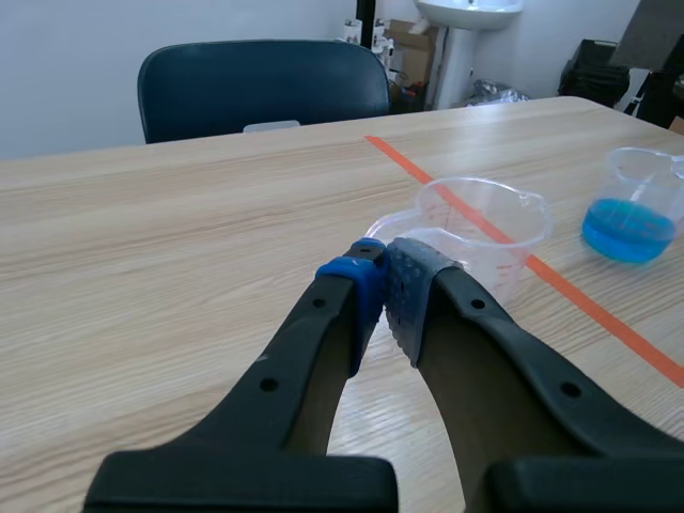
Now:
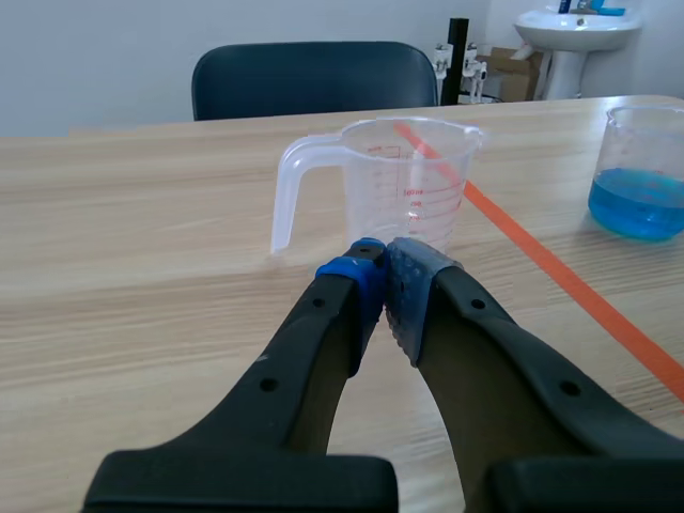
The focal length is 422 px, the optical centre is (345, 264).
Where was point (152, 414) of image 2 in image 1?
out of view
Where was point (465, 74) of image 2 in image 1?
[374, 50]
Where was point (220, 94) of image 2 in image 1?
[172, 103]
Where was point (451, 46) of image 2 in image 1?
[360, 22]
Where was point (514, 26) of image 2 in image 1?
[414, 2]
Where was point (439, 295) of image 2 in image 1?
on the gripper
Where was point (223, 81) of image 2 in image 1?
[174, 88]
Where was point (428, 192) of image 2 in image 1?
[515, 264]
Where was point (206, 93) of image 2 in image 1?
[157, 103]
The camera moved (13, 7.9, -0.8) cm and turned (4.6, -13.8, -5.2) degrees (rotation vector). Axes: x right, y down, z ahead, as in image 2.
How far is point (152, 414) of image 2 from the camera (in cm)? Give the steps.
In image 1: out of view, so can't triangulate
Depth by eye: about 20.5 cm
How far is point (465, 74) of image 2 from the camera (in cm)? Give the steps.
In image 1: (374, 50)
Lens distortion: small
Without the rotation = (374, 50) rotated by (-4.6, 13.8, 5.2) degrees = (495, 90)
Shift in x = 495 - 465 = 30 px
Pixels from centre = 495 - 345 = 150 px
Depth = (focal length * move right - pixels from centre * move ahead) / shift = (422 * 13 - 150 * (-0.8)) / 30 = (5486 - (-120)) / 30 = 5606 / 30 = 186.9 cm
